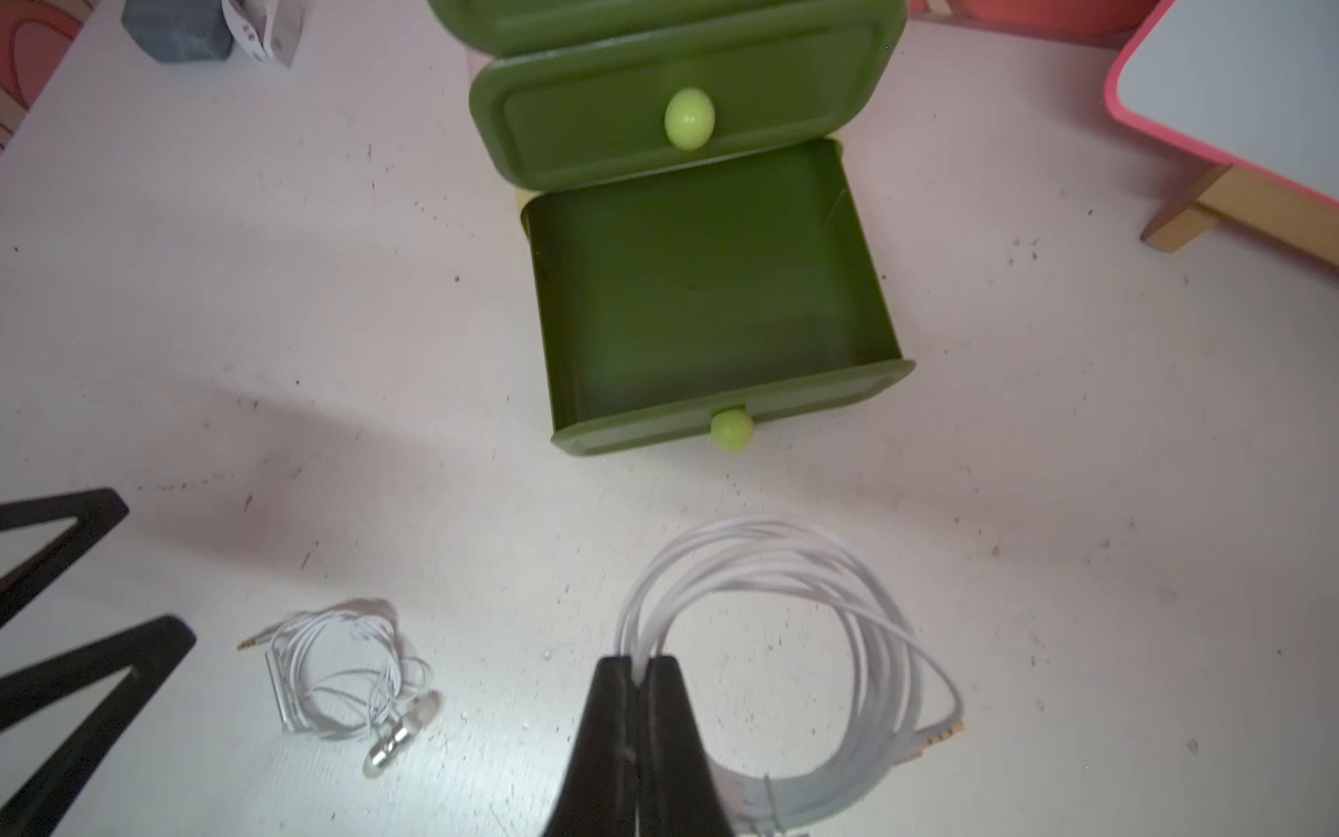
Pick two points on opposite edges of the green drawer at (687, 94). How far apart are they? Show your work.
Physical size ≈ 20.1 cm
Edge pixels: (482, 135), (889, 54)
Size in the image = √((889 − 482)² + (135 − 54)²) = 415 px
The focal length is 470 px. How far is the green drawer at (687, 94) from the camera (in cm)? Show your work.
Distance from the camera = focal length × physical size ÷ size in the image = 470 × 20.1 ÷ 415 = 22.8 cm
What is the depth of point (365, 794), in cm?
26.5
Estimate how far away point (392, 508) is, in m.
0.304
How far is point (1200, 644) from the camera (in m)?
0.264
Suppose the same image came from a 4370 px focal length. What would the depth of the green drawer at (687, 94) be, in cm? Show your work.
Distance from the camera = focal length × physical size ÷ size in the image = 4370 × 20.1 ÷ 415 = 211.7 cm
